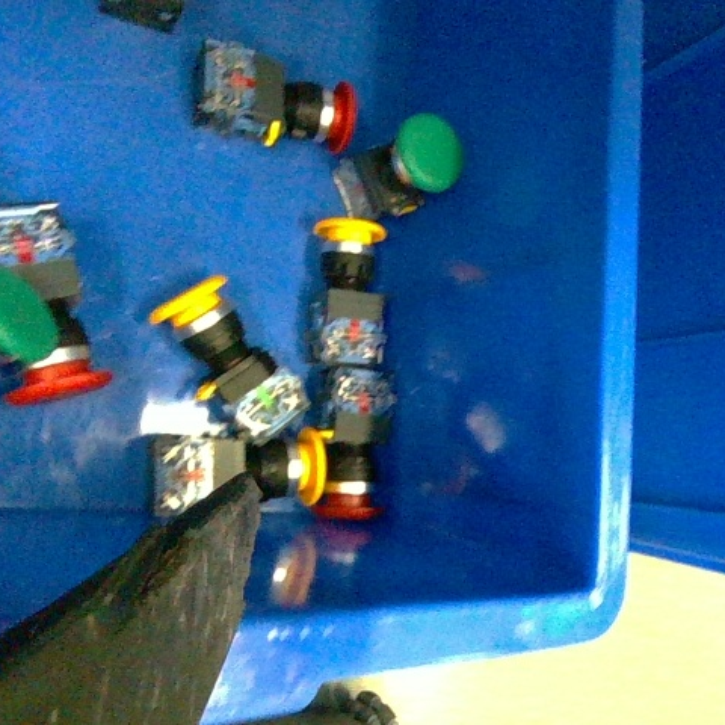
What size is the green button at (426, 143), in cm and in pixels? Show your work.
Actual size ≈ 3.9 cm
Opposite edges: (412, 116), (449, 187)
Size in the image = √((449 − 412)² + (187 − 116)²) = 80 px
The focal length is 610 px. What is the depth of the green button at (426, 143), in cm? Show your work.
Depth = focal length × actual size / size in the image = 610 × 3.9 / 80 = 29.7 cm
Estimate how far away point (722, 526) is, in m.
0.316
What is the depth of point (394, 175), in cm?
31.2
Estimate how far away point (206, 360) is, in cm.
28.2
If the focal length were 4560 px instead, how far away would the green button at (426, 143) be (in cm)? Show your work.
Depth = focal length × actual size / size in the image = 4560 × 3.9 / 80 = 222.3 cm
